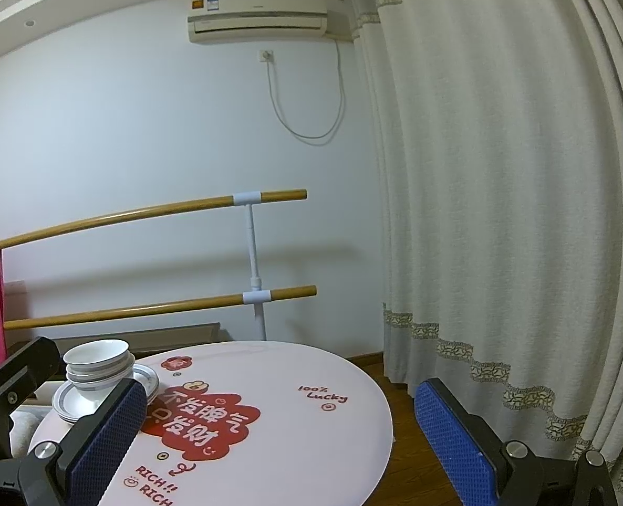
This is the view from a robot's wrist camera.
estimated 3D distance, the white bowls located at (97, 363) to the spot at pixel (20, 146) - 1989 mm.
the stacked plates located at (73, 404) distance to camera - 384 mm.
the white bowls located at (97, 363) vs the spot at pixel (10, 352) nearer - The white bowls located at (97, 363).
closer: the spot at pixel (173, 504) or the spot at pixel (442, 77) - The spot at pixel (173, 504).
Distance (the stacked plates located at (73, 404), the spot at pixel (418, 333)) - 1369 mm.
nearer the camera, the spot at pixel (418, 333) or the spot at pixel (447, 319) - The spot at pixel (447, 319).
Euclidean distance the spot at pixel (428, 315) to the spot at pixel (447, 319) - 197 mm.
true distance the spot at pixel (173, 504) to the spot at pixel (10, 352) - 1951 mm.
